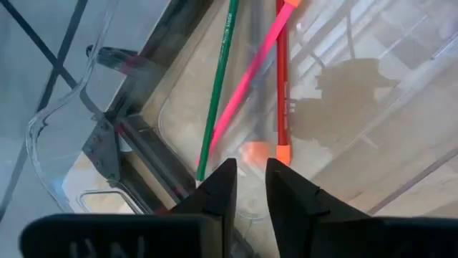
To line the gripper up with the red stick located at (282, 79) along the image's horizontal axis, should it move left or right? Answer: right
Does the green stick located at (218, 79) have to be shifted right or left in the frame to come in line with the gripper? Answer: right
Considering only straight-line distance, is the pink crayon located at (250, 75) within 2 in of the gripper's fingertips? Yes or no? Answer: No.
